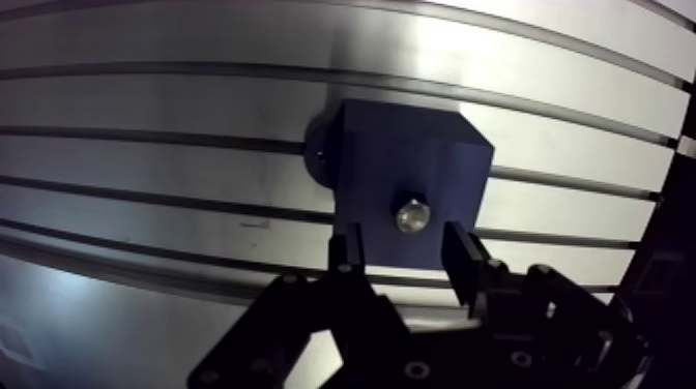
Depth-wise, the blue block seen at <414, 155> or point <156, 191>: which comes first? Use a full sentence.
Of the blue block seen at <414, 155> and point <156, 191>, nearest the camera position is the blue block seen at <414, 155>.
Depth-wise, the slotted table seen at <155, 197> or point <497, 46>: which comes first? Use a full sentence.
Of the slotted table seen at <155, 197> and point <497, 46>, nearest the camera position is point <497, 46>.
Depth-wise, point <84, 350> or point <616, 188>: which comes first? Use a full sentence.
Of point <84, 350> and point <616, 188>, nearest the camera position is point <616, 188>.
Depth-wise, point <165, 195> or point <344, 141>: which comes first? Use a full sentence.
Of point <165, 195> and point <344, 141>, nearest the camera position is point <344, 141>.
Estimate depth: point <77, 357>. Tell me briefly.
The range from the camera to point <77, 357> is 36.4 centimeters.
